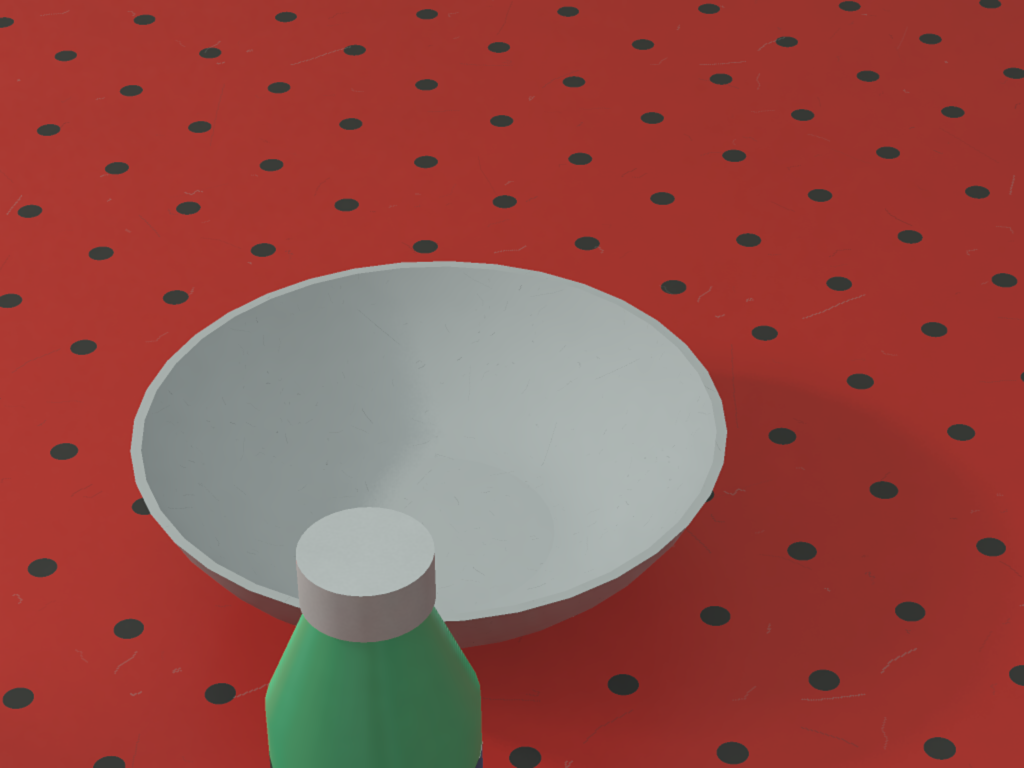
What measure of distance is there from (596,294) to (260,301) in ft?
0.341

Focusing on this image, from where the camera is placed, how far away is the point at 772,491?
815 mm

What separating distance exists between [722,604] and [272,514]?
0.138 m

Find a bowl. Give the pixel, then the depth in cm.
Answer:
(437, 431), 83.2 cm

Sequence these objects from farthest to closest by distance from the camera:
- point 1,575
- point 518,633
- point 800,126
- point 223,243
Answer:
point 800,126
point 223,243
point 1,575
point 518,633

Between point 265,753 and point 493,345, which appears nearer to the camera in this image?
point 265,753

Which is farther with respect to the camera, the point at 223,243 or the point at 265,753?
the point at 223,243

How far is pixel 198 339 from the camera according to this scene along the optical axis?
80.7 cm

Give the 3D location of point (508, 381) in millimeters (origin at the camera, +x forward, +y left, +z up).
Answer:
(834, 1, 1)

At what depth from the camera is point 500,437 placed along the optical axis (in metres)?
0.829

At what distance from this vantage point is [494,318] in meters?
0.838

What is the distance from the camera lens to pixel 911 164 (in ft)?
3.175

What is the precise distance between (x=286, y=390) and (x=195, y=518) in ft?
0.227

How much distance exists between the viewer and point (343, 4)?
1071 mm

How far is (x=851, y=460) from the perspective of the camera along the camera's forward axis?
82.7 centimetres

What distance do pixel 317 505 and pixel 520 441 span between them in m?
0.068

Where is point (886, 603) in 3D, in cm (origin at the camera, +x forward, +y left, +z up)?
(77.2, -10.9, -6.4)

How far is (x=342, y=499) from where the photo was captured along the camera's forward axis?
2.649 ft
